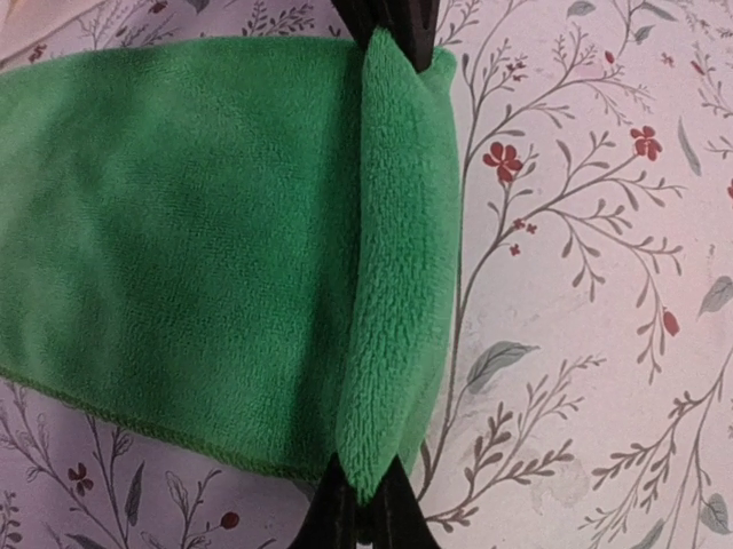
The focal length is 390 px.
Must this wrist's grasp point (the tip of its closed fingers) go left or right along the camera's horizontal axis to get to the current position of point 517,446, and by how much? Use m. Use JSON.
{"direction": "right", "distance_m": 0.050}

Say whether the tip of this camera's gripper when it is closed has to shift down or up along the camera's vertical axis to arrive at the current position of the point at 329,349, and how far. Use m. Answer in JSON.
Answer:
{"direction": "up", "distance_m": 0.029}

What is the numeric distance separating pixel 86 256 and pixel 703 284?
242mm

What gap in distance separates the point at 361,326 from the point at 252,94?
9.1 cm

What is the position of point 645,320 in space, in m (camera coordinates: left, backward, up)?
(-0.105, -0.119, -0.019)

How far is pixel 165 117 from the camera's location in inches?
4.97

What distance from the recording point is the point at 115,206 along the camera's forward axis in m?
0.121

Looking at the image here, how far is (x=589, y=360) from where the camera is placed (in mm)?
117

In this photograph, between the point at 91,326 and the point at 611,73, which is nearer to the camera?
the point at 91,326

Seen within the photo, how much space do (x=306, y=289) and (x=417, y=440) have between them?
56mm

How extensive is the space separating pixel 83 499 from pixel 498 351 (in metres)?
0.173

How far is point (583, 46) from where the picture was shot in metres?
0.145

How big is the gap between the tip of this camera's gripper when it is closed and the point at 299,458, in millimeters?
22

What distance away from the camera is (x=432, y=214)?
0.327ft

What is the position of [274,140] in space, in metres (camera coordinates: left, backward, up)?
(0.029, -0.122, 0.043)

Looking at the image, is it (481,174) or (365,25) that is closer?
(365,25)

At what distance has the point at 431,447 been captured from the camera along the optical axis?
0.375ft

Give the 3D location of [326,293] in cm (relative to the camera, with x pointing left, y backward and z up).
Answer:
(1.0, -11.2, -0.7)

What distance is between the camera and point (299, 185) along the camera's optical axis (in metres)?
0.119

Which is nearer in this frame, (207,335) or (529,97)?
(207,335)

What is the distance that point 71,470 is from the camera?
115 millimetres

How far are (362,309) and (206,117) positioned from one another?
0.295 feet

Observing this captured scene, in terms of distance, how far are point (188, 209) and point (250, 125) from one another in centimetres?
3.5

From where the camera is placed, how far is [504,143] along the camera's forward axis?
0.443ft

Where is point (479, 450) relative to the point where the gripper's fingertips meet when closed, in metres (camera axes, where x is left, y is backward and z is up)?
(-0.037, -0.020, -0.007)
